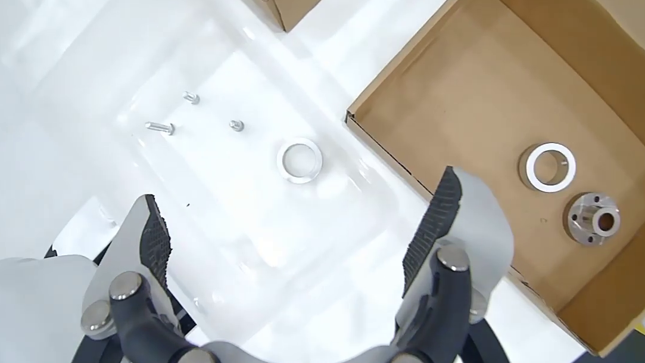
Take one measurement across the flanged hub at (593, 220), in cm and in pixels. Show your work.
True span ≈ 4.8 cm
Edge pixels: (574, 200), (609, 237)
Span in pixels = √((609 - 574)² + (237 - 200)²) = 51 px
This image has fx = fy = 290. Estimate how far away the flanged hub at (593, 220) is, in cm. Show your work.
Depth = focal length × true span / span in pixels = 290 × 4.8 / 51 = 27.3 cm
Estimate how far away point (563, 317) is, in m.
0.285
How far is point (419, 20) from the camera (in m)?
0.297
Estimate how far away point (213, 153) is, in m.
0.333
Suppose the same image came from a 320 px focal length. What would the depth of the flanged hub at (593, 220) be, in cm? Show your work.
Depth = focal length × true span / span in pixels = 320 × 4.8 / 51 = 30.1 cm
